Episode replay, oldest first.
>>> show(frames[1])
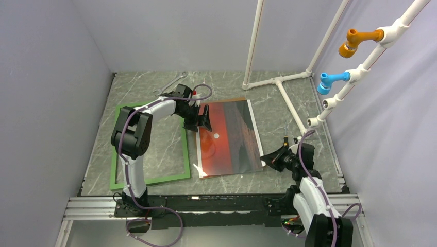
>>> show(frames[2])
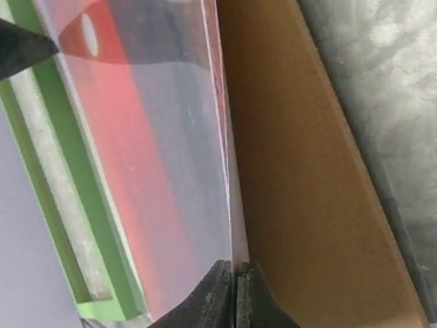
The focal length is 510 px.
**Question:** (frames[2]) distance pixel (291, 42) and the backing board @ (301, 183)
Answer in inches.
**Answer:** About 1.8 in.

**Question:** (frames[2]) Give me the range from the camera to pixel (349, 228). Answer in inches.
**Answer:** About 5.9 in.

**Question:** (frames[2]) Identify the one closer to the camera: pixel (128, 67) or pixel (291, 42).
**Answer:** Pixel (291, 42).

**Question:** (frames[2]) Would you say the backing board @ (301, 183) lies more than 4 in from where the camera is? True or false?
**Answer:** True.

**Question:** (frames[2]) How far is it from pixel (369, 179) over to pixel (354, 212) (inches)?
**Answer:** About 0.5 in.

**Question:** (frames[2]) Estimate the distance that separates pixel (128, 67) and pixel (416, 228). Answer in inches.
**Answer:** About 7.7 in.

